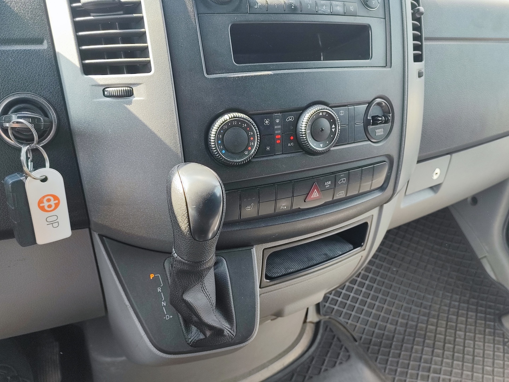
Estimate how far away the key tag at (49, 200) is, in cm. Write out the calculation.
Endpoints: (36, 145), (55, 241)
Actual span ≈ 7.9 cm
Apparent span = √((55 - 36)² + (241 - 145)²) = 98 px
Focal length ≈ 370 px
Depth = focal length × actual span / apparent span = 370 × 7.9 / 98 = 29.8 cm
